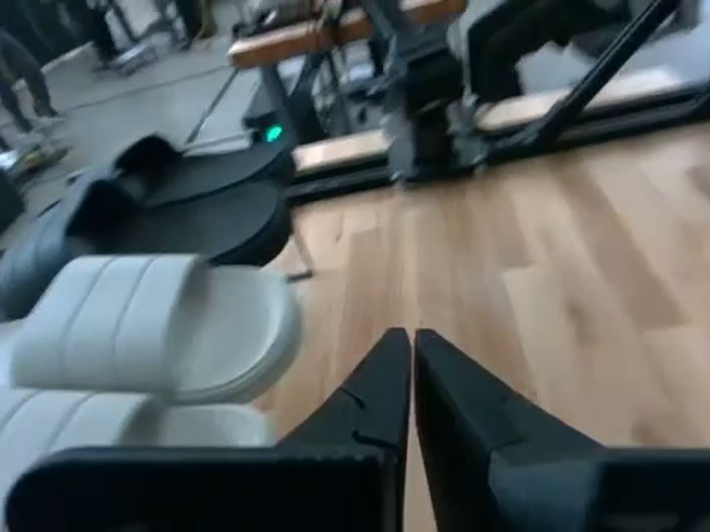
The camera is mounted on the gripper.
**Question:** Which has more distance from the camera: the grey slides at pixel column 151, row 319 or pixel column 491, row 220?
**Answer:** pixel column 491, row 220

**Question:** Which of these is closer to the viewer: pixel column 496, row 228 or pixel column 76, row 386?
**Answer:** pixel column 76, row 386

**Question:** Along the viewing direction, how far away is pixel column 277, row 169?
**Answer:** about 38.6 cm

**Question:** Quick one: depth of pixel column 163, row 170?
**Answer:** about 44.7 cm

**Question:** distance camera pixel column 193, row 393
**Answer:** about 23.2 cm

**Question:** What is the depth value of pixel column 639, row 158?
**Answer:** about 57.2 cm

